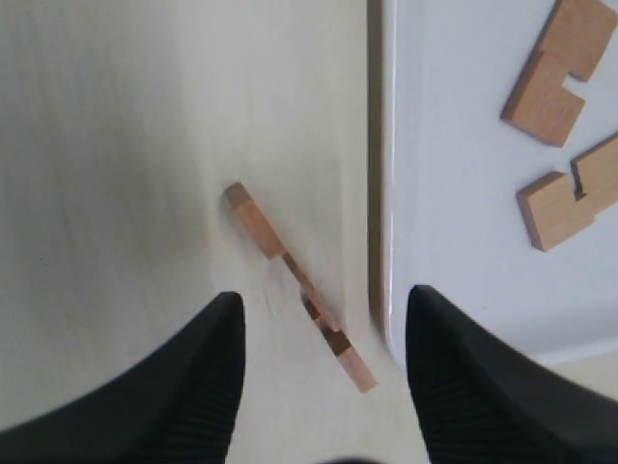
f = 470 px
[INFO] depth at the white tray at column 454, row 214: 17.6 cm
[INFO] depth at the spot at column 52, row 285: 14.2 cm
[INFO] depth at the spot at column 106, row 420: 6.2 cm
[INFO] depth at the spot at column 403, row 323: 17.5 cm
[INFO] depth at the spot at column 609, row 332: 20.9 cm
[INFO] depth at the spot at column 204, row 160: 14.7 cm
